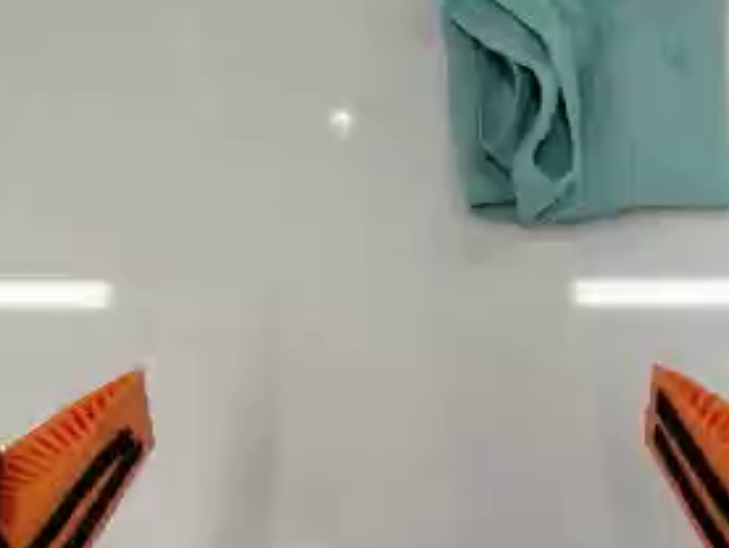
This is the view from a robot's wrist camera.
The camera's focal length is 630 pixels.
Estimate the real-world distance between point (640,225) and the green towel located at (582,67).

Approximately 9.7 centimeters

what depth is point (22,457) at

Approximately 14.2 centimeters

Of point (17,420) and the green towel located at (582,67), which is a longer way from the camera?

The green towel located at (582,67)

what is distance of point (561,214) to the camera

Approximately 32.5 centimeters

